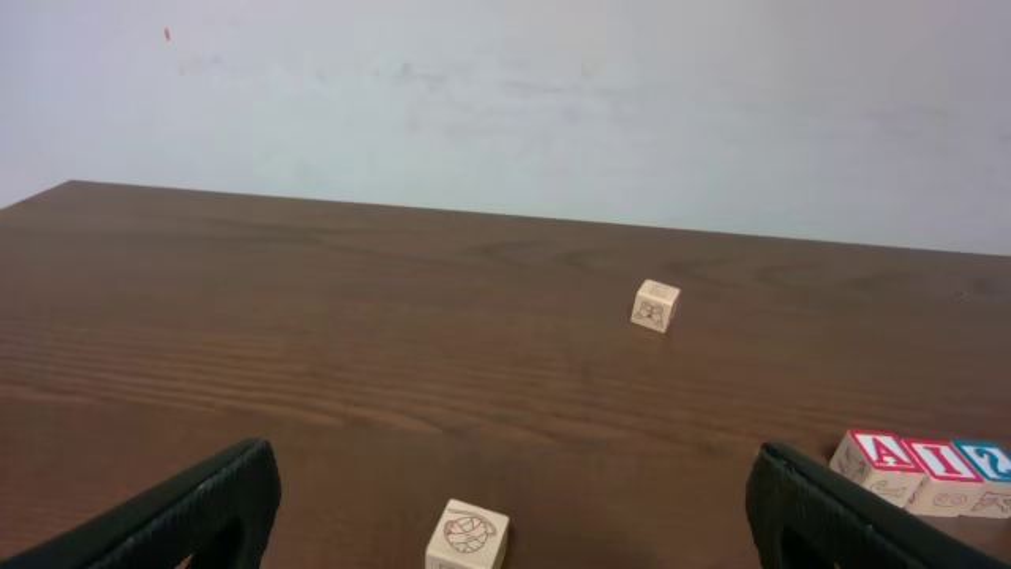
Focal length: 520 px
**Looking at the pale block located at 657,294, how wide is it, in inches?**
1.3

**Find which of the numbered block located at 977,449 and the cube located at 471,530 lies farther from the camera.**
numbered block

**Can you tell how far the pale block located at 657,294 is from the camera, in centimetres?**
42.4

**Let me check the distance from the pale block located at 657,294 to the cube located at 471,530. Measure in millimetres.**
258

